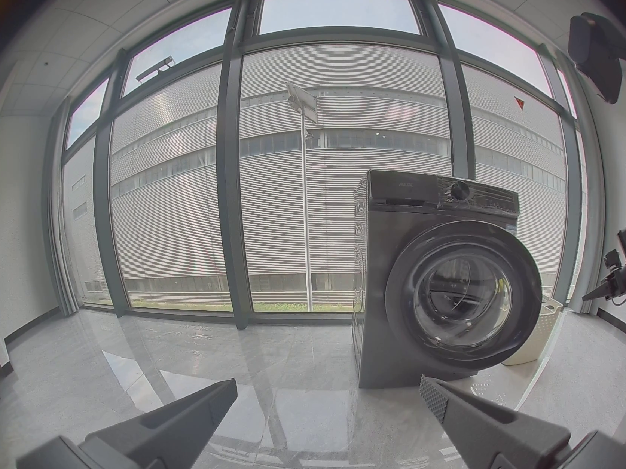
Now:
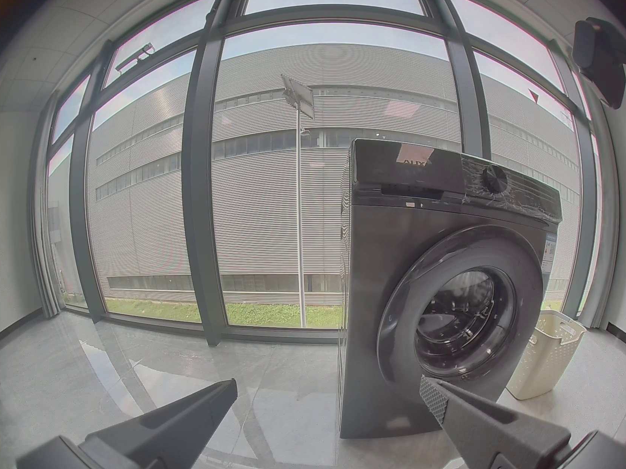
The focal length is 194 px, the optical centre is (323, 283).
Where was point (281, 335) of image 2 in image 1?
[302, 318]
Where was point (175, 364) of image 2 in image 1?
[209, 345]
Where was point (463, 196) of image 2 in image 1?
[437, 203]
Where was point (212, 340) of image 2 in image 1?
[240, 325]
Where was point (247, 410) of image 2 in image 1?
[280, 374]
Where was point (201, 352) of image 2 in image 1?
[230, 336]
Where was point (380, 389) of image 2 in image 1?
[389, 339]
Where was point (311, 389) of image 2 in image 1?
[332, 356]
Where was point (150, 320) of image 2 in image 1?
[177, 311]
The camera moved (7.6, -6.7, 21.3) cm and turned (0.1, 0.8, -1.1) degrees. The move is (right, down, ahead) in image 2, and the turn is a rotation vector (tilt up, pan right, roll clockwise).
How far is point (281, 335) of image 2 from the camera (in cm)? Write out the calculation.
Same point in image 1: (302, 318)
Lens distortion: small
Without the rotation = (302, 318) rotated by (-0.1, -0.8, 1.1) degrees = (299, 318)
Shift in x = 299 - 281 = 18 px
Pixels from centre = 299 - 323 = -24 px
Depth = (focal length * move right - pixels from centre * move ahead) / shift = (194 * 7.6 - (-24) * 21.3) / 18 = (1474.4 - (-511.2)) / 18 = 1985.6 / 18 = 110.3 cm
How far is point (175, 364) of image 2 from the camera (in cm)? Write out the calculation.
Same point in image 1: (209, 345)
Lens distortion: too large to triangulate
Depth ≈ 86.3 cm
